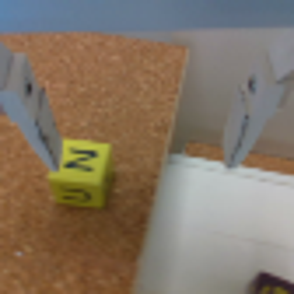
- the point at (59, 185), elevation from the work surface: 0.027 meters
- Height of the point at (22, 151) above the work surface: 0.000 meters
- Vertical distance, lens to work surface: 0.247 meters
